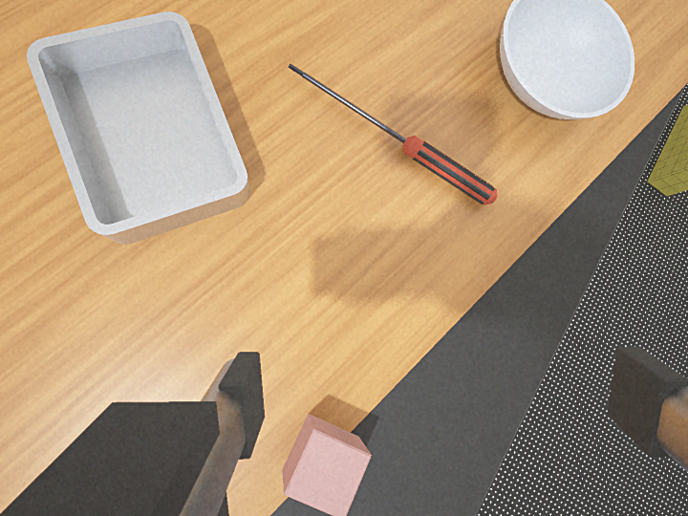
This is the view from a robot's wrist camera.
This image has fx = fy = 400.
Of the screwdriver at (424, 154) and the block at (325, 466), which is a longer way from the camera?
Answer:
the screwdriver
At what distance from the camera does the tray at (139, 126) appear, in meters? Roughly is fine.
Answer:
0.22 meters
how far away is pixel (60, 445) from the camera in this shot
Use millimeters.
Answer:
198 millimeters
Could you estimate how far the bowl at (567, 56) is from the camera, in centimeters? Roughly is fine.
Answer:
28 centimeters
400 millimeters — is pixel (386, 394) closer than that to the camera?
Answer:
yes
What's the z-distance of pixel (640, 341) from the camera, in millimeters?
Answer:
1217 millimeters
